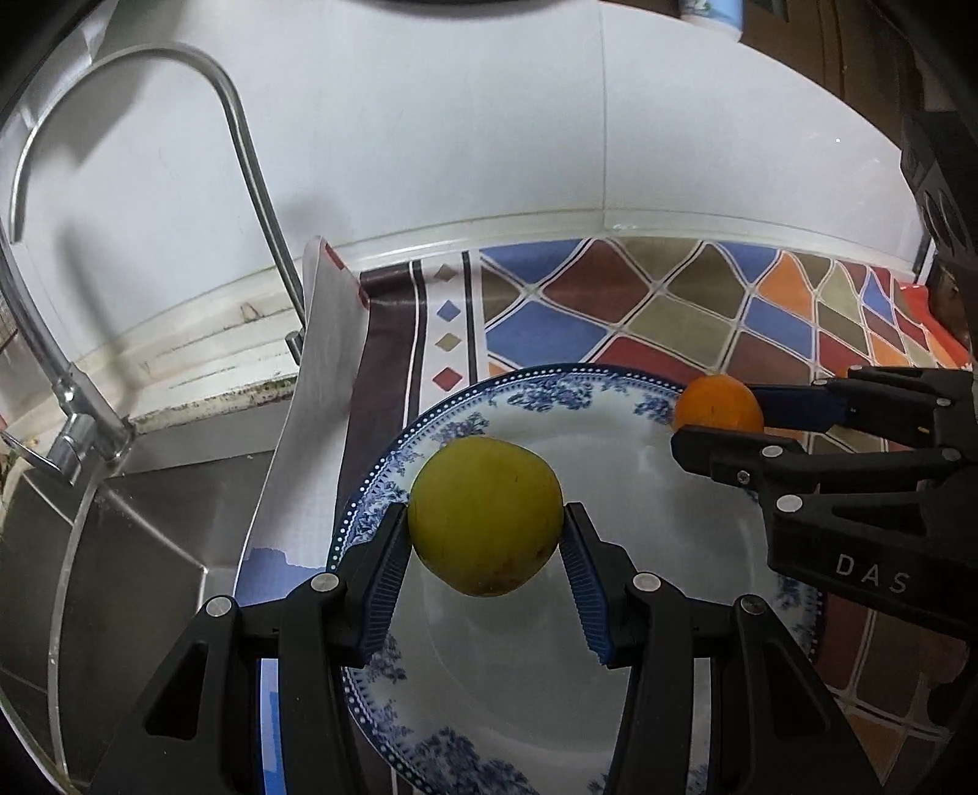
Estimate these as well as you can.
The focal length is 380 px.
### The yellow-green fruit seen at (487, 503) won't move. To reach it, does the blue-and-white plate seen at (480, 696) go up or down in the image? Answer in JSON.
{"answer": "up"}

### Is the yellow-green fruit seen at (487, 503) more than 0.11 m in width? Answer in JSON.
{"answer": false}

